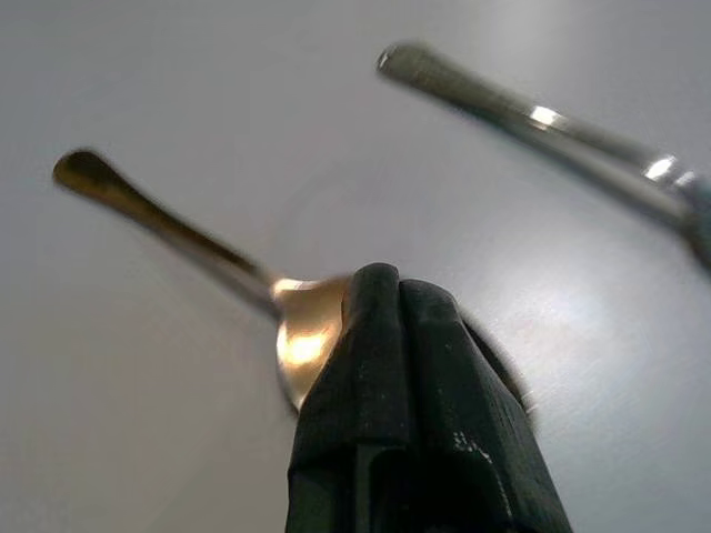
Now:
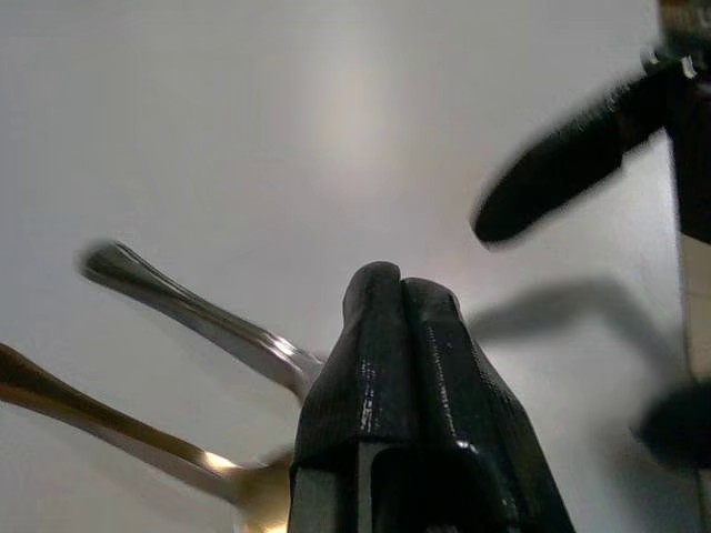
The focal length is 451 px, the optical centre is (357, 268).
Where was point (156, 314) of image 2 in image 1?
[473, 126]
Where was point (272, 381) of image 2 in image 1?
[647, 218]
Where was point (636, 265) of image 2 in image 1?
out of view
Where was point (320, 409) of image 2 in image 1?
on the gripper
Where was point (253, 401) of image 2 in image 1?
[623, 236]
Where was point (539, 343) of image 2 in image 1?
out of view
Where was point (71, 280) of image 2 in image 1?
[366, 81]
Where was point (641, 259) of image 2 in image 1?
out of view
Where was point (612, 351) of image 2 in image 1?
out of view
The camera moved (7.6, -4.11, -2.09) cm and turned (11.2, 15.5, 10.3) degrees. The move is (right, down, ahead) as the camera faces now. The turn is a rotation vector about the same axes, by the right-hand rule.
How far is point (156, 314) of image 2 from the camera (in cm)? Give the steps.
Same point in image 1: (473, 126)
Lens distortion: small
Without the rotation = (473, 126) rotated by (-11.2, -15.5, -10.3) degrees = (329, 214)
Parallax in x = 329 - 156 = 173 px
Pixels from centre = 329 - 357 = -28 px
Depth = (focal length × move right - pixels from centre × move ahead) / parallax = (451 × 7.6 - (-28) × (-2.09)) / 173 = (3427.6 - 58.52) / 173 = 3369.08 / 173 = 19.5 cm
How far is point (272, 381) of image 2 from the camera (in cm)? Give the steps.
Same point in image 1: (647, 218)
Lens distortion: small
Without the rotation = (647, 218) rotated by (-11.2, -15.5, -10.3) degrees = (491, 273)
Parallax in x = 491 - 272 = 219 px
Pixels from centre = 491 - 357 = 134 px
Depth = (focal length × move right - pixels from centre × move ahead) / parallax = (451 × 7.6 - 134 × (-2.09)) / 219 = (3427.6 - (-280.06)) / 219 = 3707.66 / 219 = 16.9 cm
